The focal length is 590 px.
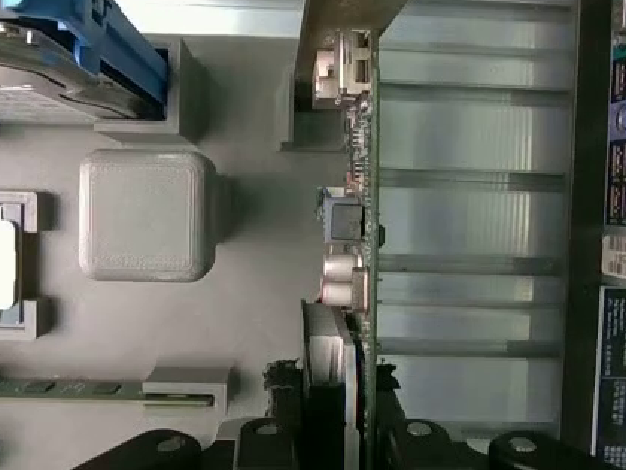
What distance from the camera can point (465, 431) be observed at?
282 mm

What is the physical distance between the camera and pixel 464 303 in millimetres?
279

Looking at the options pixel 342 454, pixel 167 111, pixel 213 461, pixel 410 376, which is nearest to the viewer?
pixel 213 461

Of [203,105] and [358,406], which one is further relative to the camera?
[203,105]

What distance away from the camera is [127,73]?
0.17 m

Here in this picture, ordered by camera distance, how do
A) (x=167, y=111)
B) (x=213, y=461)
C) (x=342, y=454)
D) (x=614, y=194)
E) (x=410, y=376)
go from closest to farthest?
(x=213, y=461), (x=342, y=454), (x=167, y=111), (x=614, y=194), (x=410, y=376)

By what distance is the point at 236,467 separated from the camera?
0.307 ft

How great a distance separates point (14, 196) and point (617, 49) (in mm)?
269

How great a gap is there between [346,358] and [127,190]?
0.198 feet

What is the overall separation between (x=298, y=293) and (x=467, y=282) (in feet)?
0.26

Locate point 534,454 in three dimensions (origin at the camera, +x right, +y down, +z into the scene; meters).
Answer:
(0.038, 0.037, 0.102)

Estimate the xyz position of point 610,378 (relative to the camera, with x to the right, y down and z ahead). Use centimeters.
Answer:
(13.4, 6.4, 26.8)

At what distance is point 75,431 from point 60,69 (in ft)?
0.62

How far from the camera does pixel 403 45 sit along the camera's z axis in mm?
269

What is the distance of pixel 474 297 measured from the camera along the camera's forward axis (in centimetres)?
27.9

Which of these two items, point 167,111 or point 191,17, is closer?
point 167,111

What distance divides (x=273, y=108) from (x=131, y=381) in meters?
0.14

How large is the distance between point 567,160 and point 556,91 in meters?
0.03

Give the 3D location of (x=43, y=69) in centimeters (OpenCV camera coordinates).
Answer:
(-6.5, -4.0, 13.9)

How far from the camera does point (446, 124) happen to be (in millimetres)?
272

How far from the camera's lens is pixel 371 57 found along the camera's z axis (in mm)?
133

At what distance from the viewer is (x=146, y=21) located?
265 mm

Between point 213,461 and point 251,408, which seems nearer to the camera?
point 213,461
